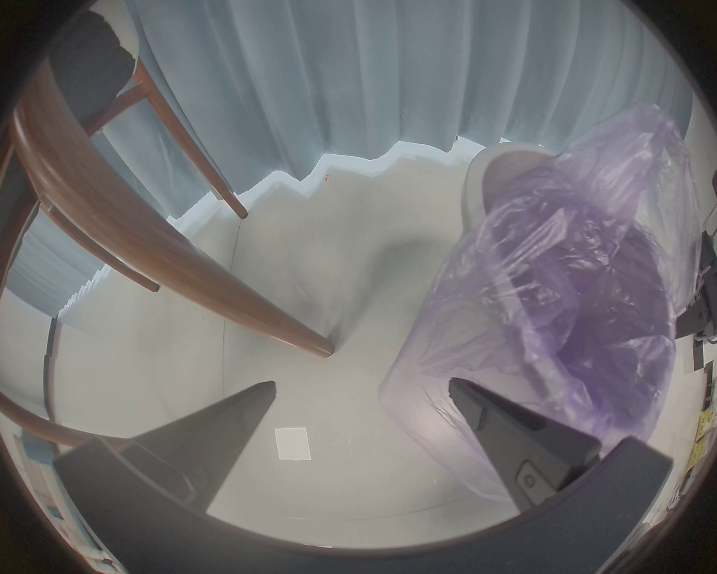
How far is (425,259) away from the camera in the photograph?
347 mm

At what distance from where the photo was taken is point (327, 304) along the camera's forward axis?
13.13 inches

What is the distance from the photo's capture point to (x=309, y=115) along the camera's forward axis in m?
0.38

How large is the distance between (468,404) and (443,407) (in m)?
0.22

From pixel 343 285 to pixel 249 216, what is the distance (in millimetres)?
350

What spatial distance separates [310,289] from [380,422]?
0.814ft

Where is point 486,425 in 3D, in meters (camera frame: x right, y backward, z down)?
(0.054, -0.062, 0.058)

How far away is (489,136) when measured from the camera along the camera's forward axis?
0.41m

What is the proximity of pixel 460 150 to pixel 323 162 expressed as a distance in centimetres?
44.9

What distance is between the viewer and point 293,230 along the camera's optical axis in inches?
16.38

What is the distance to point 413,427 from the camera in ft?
0.77

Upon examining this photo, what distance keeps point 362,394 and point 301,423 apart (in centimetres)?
10.6

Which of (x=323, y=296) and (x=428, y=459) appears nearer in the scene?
(x=428, y=459)

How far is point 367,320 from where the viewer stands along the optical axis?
0.32m

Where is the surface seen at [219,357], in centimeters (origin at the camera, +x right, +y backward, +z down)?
(-26.9, -31.0, 13.4)

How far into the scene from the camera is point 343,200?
0.44 m

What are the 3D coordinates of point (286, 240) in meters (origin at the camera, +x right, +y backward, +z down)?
(-0.161, -0.407, -0.106)

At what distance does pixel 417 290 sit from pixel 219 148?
559 mm

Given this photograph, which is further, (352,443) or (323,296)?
(323,296)

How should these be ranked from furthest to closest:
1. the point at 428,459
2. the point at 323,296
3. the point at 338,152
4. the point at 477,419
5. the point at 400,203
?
the point at 338,152
the point at 400,203
the point at 323,296
the point at 428,459
the point at 477,419

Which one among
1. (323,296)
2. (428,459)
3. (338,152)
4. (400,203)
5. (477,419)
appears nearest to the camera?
(477,419)

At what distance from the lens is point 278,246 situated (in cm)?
40.2

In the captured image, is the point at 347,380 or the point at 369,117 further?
the point at 369,117
